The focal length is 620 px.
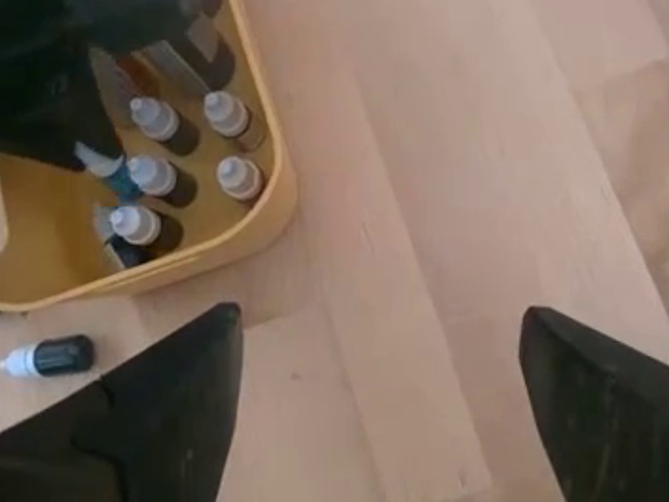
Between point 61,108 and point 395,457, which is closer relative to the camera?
point 61,108

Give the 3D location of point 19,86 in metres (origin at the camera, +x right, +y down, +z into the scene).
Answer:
(-0.109, -0.057, 0.210)

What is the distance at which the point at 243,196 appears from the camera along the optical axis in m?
0.277

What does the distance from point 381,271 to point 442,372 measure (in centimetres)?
5.4

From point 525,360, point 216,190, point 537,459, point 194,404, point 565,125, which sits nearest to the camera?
point 194,404

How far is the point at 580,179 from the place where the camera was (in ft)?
0.924

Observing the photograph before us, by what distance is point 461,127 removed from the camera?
297 millimetres

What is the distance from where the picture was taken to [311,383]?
0.290 m

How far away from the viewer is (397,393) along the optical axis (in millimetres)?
281

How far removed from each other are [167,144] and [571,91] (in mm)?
195

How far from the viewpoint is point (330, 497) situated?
10.98 inches

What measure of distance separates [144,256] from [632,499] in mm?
260

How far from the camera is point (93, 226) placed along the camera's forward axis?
31.8cm

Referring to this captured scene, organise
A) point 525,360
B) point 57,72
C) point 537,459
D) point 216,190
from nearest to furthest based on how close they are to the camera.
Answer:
1. point 525,360
2. point 57,72
3. point 537,459
4. point 216,190

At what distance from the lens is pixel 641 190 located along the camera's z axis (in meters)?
0.275

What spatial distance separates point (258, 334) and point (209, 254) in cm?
7.1

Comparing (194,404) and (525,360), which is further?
(525,360)

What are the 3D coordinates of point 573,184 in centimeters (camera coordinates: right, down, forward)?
(10.9, -3.0, 28.2)

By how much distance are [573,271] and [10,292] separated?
242 mm

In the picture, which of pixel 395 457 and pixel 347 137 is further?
pixel 347 137

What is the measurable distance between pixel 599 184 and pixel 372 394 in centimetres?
14.1

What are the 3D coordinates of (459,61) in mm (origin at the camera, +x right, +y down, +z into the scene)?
(62, -93, 303)

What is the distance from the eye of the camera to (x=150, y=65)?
30.2 cm
